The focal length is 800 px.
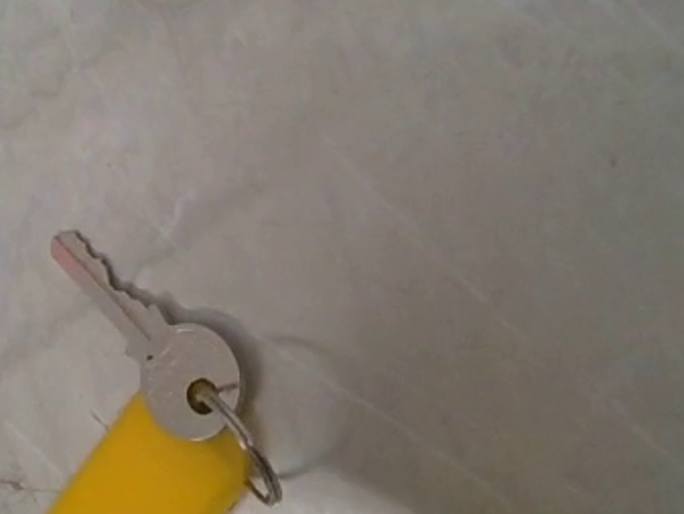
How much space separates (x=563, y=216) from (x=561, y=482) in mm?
32

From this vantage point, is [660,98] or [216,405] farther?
[216,405]

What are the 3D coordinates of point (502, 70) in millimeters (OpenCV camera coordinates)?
(18, -21, 94)

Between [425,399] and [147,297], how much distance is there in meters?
0.043

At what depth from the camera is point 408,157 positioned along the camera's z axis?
0.099m

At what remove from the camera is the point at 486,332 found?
0.098 meters

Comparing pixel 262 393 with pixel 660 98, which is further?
pixel 262 393

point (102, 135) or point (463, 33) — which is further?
point (102, 135)

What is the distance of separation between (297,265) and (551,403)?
0.036 m

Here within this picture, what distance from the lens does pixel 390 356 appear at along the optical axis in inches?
4.06

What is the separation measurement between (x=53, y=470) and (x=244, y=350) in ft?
0.142

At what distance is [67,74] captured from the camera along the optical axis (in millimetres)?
116

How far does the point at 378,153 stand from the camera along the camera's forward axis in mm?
101

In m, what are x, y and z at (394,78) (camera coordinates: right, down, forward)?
(0.006, -0.022, 0.099)

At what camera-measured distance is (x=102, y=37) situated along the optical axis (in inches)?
4.46

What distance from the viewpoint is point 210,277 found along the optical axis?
0.111m

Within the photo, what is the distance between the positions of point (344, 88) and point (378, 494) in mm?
53

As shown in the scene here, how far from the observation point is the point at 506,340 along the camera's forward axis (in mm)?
97

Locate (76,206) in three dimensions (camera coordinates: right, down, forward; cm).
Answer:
(-4.1, -0.8, 11.8)

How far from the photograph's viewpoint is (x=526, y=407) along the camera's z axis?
3.84 inches

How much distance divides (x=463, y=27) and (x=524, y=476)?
5.4 centimetres
